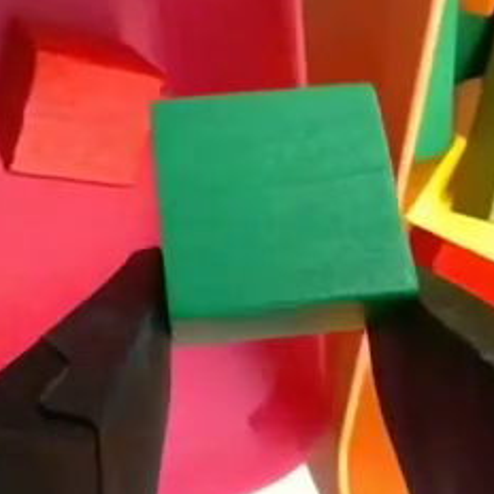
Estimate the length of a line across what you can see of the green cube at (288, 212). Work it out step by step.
True span: about 2.7 cm
Edges: (161, 224), (396, 203)
Span in pixels = sqrt((396 - 161)^2 + (224 - 203)^2) = 236 px
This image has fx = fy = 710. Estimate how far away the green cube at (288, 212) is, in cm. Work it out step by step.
Depth = focal length * true span / span in pixels = 710 * 2.7 / 236 = 8.1 cm
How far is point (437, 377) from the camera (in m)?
0.081
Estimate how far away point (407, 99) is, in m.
0.135
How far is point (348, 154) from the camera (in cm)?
8.0
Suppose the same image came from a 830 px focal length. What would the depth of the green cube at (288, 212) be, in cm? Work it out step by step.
Depth = focal length * true span / span in pixels = 830 * 2.7 / 236 = 9.5 cm
